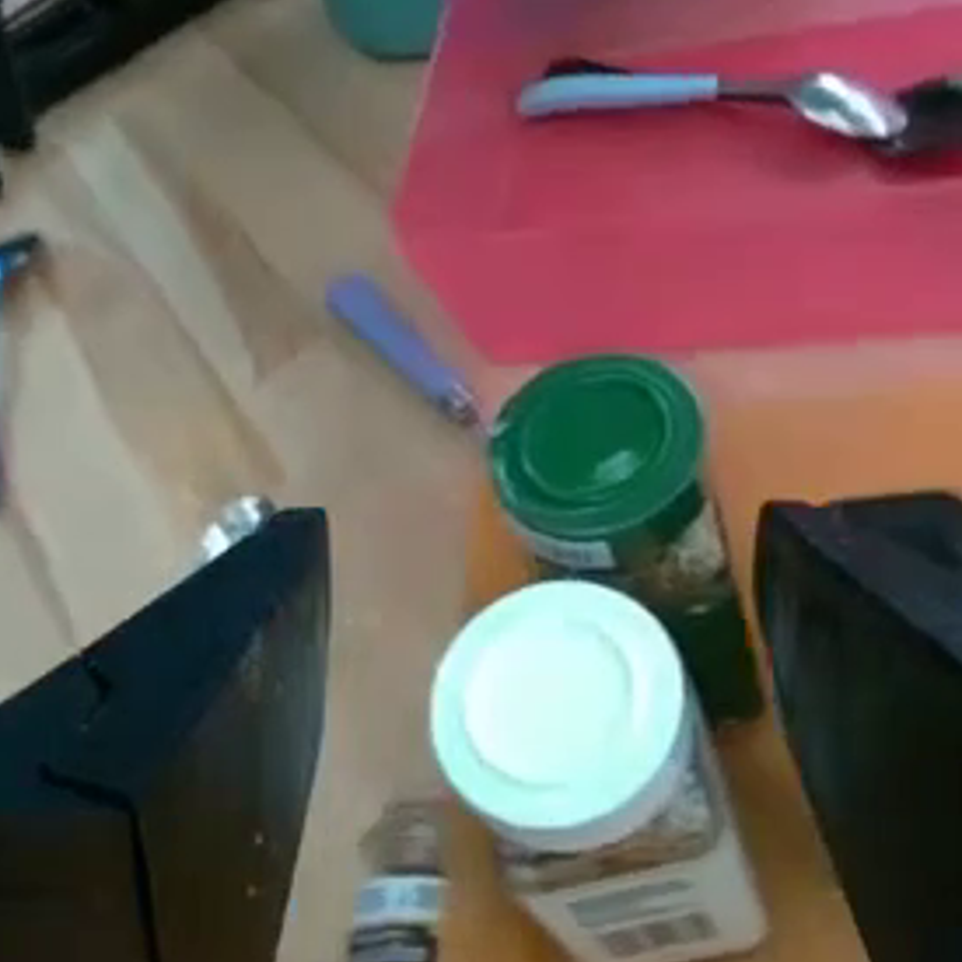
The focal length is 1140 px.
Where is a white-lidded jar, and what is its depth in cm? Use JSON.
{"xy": [571, 732], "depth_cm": 18.8}
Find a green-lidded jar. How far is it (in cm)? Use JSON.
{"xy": [599, 428], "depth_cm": 22.7}
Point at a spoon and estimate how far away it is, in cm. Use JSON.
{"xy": [1, 260], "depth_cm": 51.9}
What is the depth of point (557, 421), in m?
0.231
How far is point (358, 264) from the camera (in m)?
0.455
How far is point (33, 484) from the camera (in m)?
0.430
